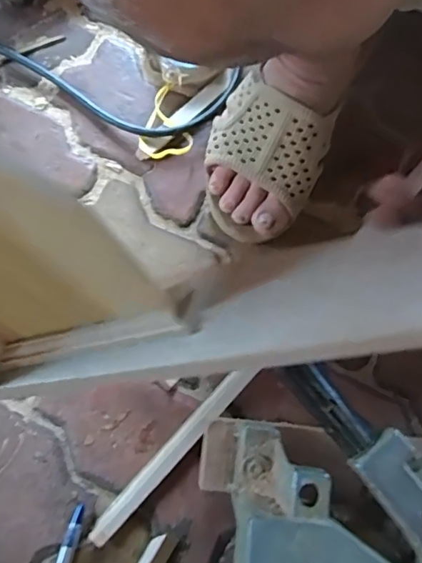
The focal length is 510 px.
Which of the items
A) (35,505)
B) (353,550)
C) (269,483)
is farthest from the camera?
(35,505)

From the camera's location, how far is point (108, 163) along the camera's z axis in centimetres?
52.1

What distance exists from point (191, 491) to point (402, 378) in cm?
21.7

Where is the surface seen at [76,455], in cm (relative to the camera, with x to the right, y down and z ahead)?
(-12.1, 15.6, 46.2)

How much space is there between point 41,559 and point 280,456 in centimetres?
23.1

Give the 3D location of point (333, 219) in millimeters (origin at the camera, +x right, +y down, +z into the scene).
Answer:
(123, -63, 520)

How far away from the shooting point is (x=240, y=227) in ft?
1.603

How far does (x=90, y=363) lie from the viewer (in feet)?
1.019

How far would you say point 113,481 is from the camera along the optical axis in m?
0.457

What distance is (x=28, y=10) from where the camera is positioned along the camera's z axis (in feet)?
1.846

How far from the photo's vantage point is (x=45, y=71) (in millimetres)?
545

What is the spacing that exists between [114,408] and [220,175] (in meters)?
0.239

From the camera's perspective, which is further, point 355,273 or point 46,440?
point 46,440

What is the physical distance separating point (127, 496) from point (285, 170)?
1.059 feet

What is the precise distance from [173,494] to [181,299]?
229mm

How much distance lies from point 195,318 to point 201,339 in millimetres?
15

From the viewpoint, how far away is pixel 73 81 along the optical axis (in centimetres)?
54.0

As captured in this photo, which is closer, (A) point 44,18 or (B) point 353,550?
(B) point 353,550

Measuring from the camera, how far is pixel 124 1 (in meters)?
0.150

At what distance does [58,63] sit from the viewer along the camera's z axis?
0.546m

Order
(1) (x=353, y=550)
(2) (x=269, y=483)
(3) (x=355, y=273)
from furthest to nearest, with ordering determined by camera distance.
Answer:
(2) (x=269, y=483) → (1) (x=353, y=550) → (3) (x=355, y=273)

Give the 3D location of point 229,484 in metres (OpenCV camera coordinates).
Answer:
(0.015, 0.166, 0.423)
